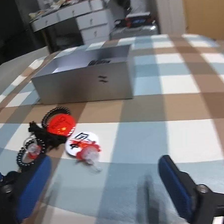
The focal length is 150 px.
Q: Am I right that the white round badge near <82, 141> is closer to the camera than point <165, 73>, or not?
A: yep
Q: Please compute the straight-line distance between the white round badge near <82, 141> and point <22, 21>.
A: approximately 210.1 centimeters
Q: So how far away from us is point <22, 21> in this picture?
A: approximately 149.1 centimeters
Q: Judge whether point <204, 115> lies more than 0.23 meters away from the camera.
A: nope
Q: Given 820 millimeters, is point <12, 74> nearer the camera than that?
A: yep
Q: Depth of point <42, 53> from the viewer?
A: approximately 63.4 centimeters
